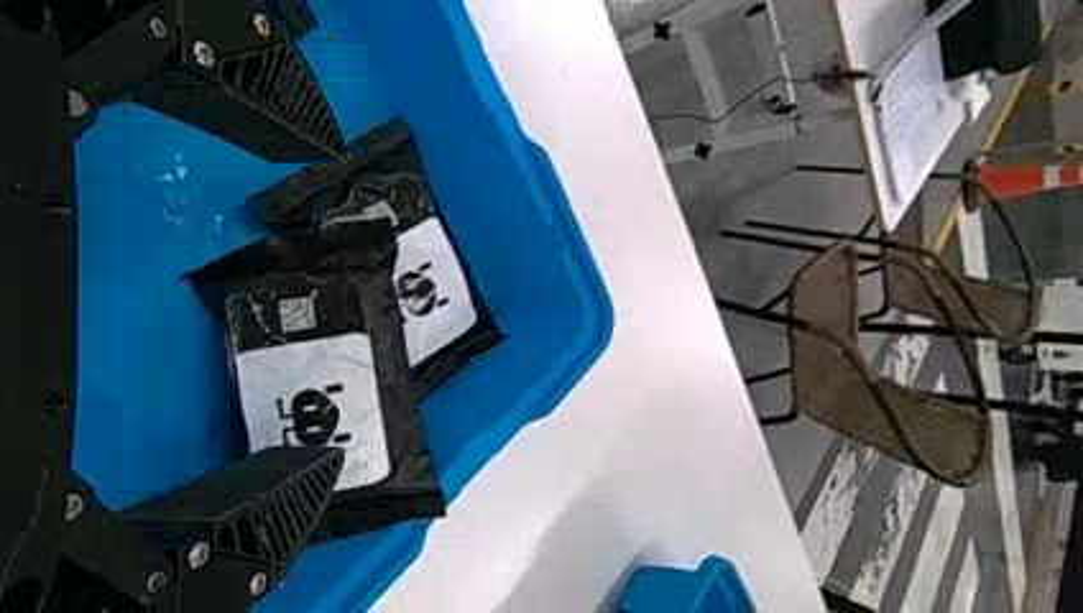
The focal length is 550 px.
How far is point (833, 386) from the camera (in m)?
1.544
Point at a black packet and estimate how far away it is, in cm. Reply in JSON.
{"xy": [300, 289], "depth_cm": 24.2}
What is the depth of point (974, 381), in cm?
152.5
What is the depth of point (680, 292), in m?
0.498
